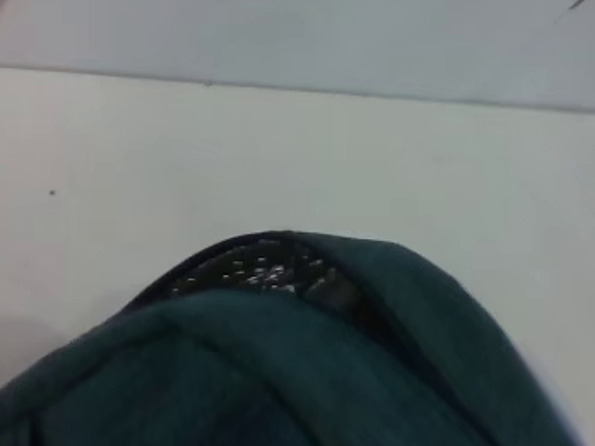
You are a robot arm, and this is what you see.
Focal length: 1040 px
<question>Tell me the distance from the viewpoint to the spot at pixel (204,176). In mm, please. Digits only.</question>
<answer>521</answer>
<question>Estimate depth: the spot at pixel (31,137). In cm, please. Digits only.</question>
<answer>46.4</answer>
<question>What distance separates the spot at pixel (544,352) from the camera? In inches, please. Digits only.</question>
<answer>24.7</answer>
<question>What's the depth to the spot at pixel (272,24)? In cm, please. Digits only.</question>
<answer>53.3</answer>
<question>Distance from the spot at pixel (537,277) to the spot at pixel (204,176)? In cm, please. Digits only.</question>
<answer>25.6</answer>
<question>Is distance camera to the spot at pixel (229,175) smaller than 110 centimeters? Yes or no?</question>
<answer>yes</answer>
